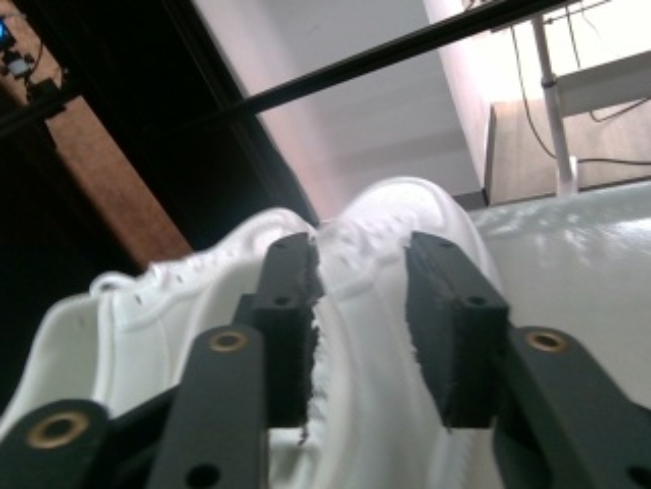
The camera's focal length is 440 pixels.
Range to the surface at (544,355)? Give it in metres. Digits only.

0.07

What's the depth of the surface at (90,333) in this frame? Give it in metres. Digits only.

0.22

Let me check the distance from the surface at (283,137) to the surface at (597,141). Give it in metres. Digits only.

1.23

Determine whether the surface at (82,166) is positioned at a distance of less than 3 m from the camera.

yes

What's the as-the-crow-flies distance from the surface at (7,115) to the surface at (544,355)? Give it in metres. Digits only.

1.42

Let me know the depth of the surface at (7,115). Give it in metres. Digits only.

1.14

quick q: the surface at (283,137) farther from cam than the surface at (285,43)?

yes

